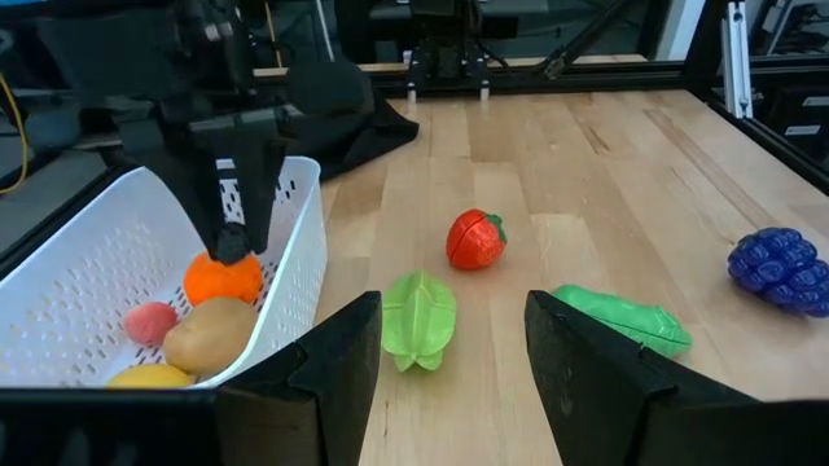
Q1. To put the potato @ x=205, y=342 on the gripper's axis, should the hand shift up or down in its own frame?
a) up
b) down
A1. b)

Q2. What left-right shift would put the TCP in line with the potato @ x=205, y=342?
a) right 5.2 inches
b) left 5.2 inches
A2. b)

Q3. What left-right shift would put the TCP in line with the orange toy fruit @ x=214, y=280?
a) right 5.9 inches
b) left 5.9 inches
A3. b)

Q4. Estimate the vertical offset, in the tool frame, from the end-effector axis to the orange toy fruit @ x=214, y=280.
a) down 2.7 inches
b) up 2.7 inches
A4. a)

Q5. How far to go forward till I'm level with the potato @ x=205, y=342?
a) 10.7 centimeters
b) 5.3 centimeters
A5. a)

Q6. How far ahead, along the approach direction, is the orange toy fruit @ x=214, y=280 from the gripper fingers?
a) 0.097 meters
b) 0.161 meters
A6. b)

